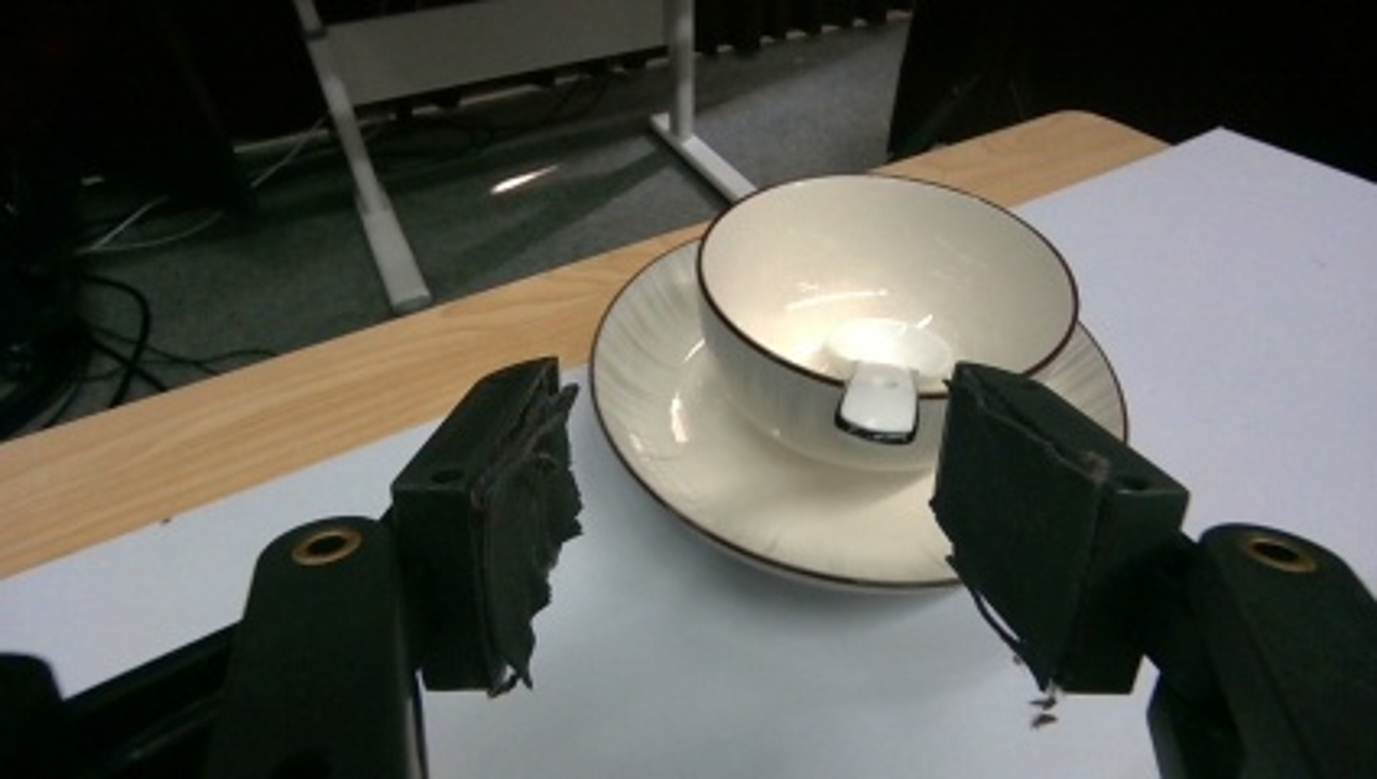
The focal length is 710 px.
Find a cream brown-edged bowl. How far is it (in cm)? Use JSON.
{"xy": [878, 280], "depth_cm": 26.3}
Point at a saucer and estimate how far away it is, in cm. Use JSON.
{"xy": [829, 524], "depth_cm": 22.3}
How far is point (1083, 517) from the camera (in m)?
0.073
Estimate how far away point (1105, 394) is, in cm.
23.5
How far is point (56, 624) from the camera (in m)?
0.208
